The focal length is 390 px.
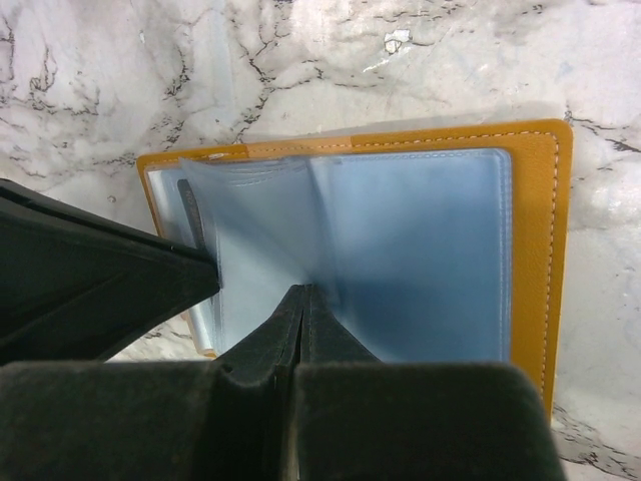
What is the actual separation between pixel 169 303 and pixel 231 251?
31 millimetres

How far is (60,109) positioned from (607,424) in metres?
0.255

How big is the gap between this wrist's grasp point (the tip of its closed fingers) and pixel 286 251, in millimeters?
18

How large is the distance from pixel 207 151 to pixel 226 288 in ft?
0.186

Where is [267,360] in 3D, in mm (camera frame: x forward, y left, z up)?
(80, 11, -24)

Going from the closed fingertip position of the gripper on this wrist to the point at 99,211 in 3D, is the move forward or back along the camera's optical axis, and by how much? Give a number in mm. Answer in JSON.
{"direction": "forward", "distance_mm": 52}

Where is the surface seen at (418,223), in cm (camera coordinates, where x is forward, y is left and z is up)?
(12.5, -3.0, 0.6)

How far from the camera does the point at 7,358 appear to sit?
0.389 ft

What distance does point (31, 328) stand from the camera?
119 millimetres

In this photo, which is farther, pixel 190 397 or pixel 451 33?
pixel 451 33

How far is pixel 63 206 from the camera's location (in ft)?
0.438

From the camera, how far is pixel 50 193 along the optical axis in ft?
0.705

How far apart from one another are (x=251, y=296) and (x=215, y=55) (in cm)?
9.2

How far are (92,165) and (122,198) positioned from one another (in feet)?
0.073

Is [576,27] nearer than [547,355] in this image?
Yes

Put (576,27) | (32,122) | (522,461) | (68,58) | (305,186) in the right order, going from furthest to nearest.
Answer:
(32,122)
(68,58)
(305,186)
(576,27)
(522,461)

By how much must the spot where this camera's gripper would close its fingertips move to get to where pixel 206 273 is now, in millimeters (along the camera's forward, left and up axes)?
(8, 40, 8)

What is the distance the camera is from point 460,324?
0.437 feet

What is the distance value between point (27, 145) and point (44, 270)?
12.8 centimetres

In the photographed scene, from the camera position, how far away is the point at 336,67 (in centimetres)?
12.0

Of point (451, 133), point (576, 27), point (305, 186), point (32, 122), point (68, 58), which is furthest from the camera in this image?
point (32, 122)

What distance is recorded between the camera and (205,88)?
0.473 feet

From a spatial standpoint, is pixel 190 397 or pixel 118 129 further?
pixel 118 129

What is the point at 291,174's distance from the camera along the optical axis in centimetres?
13.6

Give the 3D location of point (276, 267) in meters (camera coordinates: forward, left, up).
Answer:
(0.154, 0.018, -0.009)

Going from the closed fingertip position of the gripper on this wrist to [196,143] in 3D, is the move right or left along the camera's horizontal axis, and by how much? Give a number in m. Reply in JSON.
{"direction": "left", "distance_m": 0.044}

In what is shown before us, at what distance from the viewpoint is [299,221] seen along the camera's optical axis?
14.2cm
